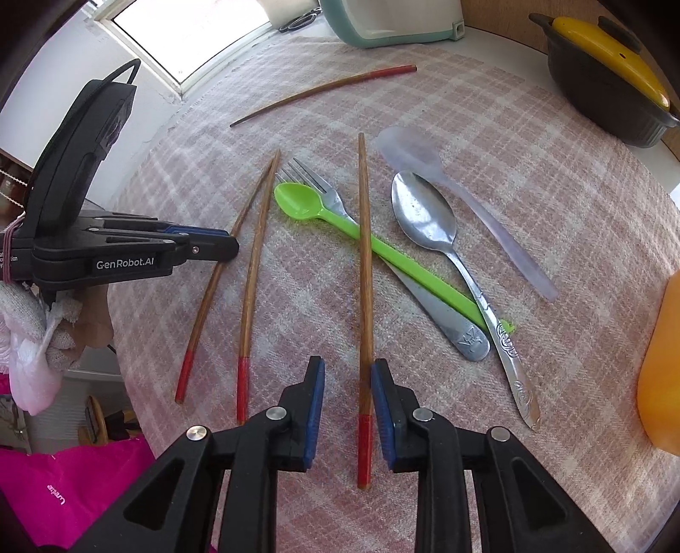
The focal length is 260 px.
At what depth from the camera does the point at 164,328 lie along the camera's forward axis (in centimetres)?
20.0

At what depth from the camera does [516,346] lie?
115 mm

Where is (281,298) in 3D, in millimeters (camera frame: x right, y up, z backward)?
(-39, -2, -165)

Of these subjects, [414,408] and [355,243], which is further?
[355,243]

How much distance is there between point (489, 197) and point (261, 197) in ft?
0.554

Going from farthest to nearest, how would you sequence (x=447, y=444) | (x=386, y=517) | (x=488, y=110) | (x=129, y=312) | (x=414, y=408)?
(x=129, y=312)
(x=488, y=110)
(x=386, y=517)
(x=414, y=408)
(x=447, y=444)

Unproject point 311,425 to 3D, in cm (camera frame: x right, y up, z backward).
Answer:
(-0.9, -3.8, -6.9)

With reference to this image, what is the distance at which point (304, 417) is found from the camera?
72mm

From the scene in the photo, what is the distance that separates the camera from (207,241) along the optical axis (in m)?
0.156

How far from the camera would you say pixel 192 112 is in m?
0.325

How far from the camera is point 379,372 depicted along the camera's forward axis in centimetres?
10.4

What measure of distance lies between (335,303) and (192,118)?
0.424 m

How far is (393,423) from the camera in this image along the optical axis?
0.072 metres

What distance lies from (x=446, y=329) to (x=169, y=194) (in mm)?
331

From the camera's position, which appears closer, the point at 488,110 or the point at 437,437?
the point at 437,437

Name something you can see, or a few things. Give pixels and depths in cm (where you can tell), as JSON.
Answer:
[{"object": "steel spoon", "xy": [425, 213], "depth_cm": 13.8}, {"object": "green spoon", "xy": [322, 210], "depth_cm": 16.5}, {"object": "clear spoon", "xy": [425, 155]}, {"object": "black pot", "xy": [604, 85]}, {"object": "checked cloth", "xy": [552, 178], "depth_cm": 12.3}, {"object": "orange tub", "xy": [662, 374]}]

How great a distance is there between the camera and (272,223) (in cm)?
18.3

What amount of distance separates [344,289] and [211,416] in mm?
136
